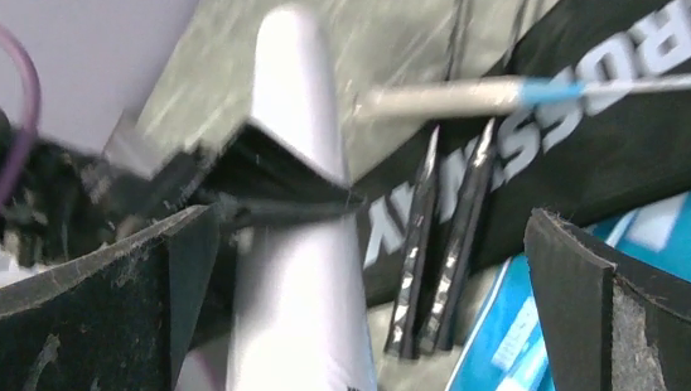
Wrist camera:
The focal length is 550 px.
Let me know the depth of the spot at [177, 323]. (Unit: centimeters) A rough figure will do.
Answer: About 13 cm from the camera.
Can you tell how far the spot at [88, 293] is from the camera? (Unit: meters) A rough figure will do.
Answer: I'd estimate 0.09 m.
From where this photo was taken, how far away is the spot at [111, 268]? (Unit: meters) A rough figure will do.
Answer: About 0.10 m.
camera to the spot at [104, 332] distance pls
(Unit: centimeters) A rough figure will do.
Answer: Close to 10 cm.
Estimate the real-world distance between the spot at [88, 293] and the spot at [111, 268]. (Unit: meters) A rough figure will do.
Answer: Somewhere around 0.01 m.
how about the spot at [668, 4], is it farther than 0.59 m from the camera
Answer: No.
